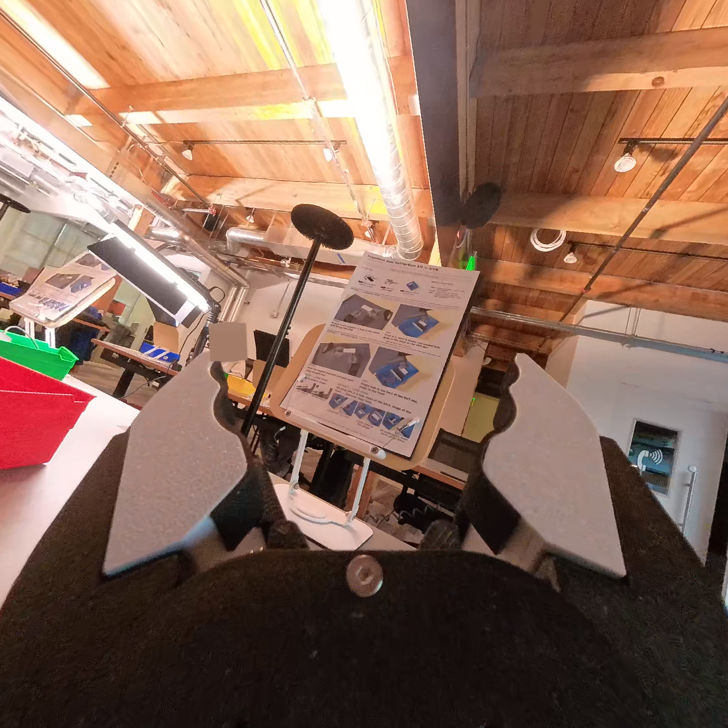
(1) I want to know how far the white stand located at (325, 521) is from the camera. Give it in feet.
Solution: 1.8
(2) If I'm looking through this camera, how far away is the black pole located at (274, 354)? Give it in feet.
Solution: 5.9
(3) For this image, determine the depth of the red bin located at (34, 417). Give it in feet.
Solution: 1.2
(4) Please determine whether the green bin located at (38, 354) is closer to the camera than the spot at pixel (135, 28). Reply YES or NO.
Solution: YES
(5) What's the 3D distance the green bin located at (38, 354) to the white stand located at (325, 521)? Give it in feet.
Solution: 2.5
(6) The spot at pixel (446, 257) is how far from the camera? Give it in feet.
Solution: 9.2
(7) distance from camera to the spot at pixel (452, 236)? Give it in feet.
Solution: 9.3
(8) Is the spot at pixel (483, 23) more than 14 ft from where the picture was taken? Reply YES or NO.
Solution: NO
